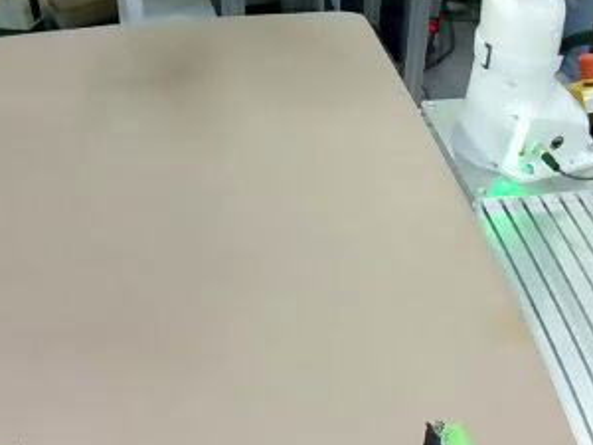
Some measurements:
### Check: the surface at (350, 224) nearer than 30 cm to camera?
no

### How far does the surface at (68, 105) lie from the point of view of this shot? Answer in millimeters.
Around 823 mm.

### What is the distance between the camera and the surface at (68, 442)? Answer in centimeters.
Close to 48.4 cm.

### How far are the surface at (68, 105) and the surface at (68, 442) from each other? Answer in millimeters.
Best guess: 468 mm.

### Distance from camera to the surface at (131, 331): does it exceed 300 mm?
yes

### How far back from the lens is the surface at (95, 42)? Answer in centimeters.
Close to 95.1 cm.

